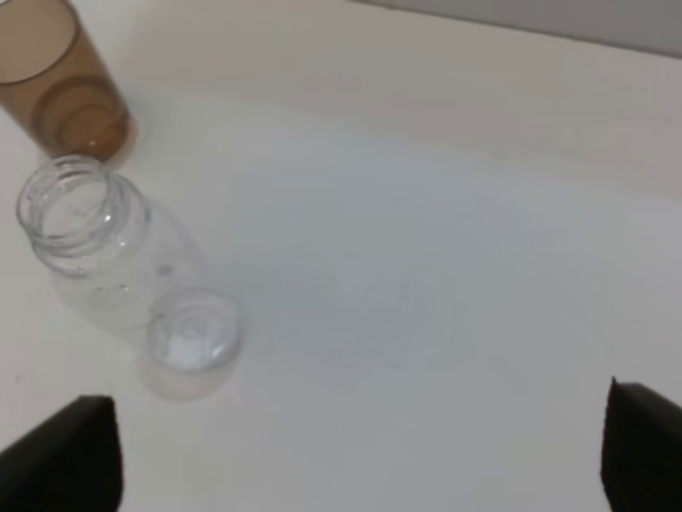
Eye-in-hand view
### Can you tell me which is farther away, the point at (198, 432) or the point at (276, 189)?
point at (276, 189)

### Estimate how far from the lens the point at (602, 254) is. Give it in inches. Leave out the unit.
16.1

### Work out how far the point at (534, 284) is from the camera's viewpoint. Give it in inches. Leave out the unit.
15.9

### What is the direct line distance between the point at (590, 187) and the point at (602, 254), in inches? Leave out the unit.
1.9

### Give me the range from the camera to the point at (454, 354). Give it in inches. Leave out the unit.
15.2

